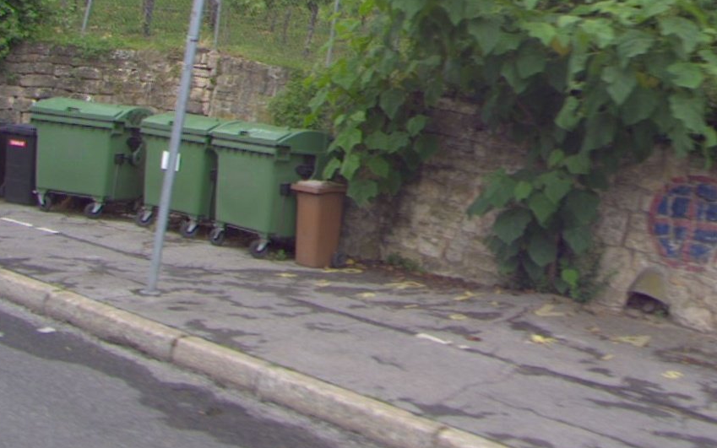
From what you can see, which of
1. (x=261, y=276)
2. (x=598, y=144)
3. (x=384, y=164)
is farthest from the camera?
(x=384, y=164)

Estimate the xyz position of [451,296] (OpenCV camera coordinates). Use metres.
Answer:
(0.98, 0.73, 8.70)

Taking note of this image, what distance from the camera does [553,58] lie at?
23.7ft

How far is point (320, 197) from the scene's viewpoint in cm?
929

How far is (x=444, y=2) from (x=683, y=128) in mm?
2210

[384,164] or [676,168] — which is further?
[384,164]

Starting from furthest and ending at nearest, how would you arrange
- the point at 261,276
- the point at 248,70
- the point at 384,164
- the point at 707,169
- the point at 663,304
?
the point at 248,70 → the point at 384,164 → the point at 261,276 → the point at 663,304 → the point at 707,169

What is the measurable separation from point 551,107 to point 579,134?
425mm

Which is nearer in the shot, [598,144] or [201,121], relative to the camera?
[598,144]

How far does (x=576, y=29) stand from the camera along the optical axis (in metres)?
6.91

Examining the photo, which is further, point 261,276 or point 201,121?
point 201,121

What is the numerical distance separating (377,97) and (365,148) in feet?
1.87

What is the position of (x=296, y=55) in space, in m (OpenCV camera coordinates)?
(-0.95, -2.64, 13.80)

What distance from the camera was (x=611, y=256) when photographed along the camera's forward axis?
319 inches

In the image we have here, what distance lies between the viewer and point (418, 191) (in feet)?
32.3

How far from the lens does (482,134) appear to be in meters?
9.29

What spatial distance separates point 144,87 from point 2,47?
205 cm

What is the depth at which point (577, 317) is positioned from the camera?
25.7 ft

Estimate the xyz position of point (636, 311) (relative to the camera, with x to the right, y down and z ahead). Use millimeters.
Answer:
(2739, 850, 7956)

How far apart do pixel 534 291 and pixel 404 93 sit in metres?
2.62

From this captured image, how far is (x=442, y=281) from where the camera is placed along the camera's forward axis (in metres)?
9.49

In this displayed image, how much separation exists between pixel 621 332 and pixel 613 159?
5.14 ft

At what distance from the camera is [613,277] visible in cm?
801
